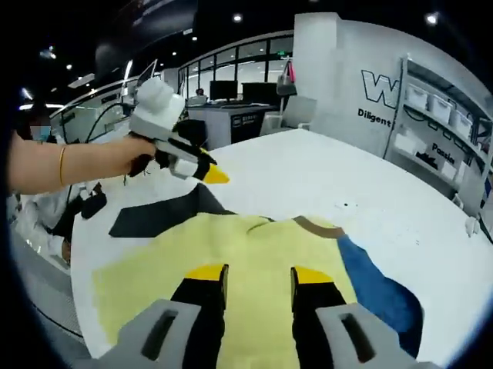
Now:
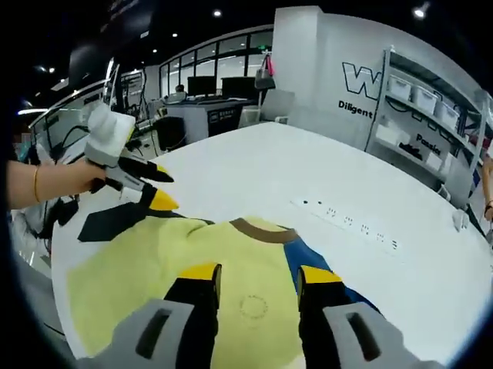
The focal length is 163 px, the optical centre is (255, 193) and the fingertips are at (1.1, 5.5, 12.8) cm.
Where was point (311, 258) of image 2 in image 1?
[357, 253]
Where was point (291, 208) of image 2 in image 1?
[335, 210]
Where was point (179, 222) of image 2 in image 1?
[237, 219]
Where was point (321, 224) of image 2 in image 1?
[361, 223]
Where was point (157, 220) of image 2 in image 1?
[211, 216]
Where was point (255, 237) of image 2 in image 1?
[315, 233]
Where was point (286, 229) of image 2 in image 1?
[335, 227]
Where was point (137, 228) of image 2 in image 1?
[186, 225]
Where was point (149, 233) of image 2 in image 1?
[200, 229]
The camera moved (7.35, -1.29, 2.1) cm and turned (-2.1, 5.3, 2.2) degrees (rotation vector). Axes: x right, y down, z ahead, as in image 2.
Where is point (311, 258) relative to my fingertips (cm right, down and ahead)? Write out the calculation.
In image 1: (357, 253)
Lens distortion: too large to triangulate
Estimated depth ≈ 21.6 cm
Right of the camera ≈ 8.1 cm
Down from the camera ≈ 9.7 cm
From the fingertips = (right, down, depth) − fingertips = (8.1, 9.7, 21.6) − (1.1, 5.5, 12.8) = (7.0, 4.2, 8.8) cm
Would the fingertips close on that exact spot? no
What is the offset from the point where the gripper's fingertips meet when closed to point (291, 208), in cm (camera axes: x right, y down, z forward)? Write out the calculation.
In image 1: (335, 210)
Lens distortion: too large to triangulate
Estimated depth ≈ 31.9 cm
Right of the camera ≈ 7.2 cm
Down from the camera ≈ 3.1 cm
From the fingertips = (right, down, depth) − fingertips = (7.2, 3.1, 31.9) − (1.1, 5.5, 12.8) = (6.1, -2.4, 19.1) cm
Would the fingertips close on that exact spot? no
